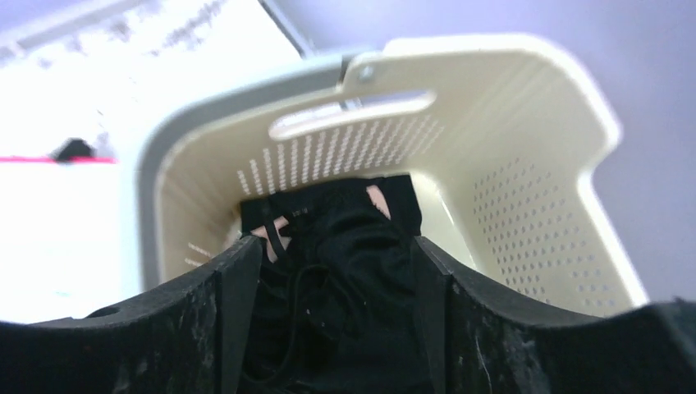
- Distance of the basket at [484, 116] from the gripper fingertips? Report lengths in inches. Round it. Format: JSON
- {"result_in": 7}
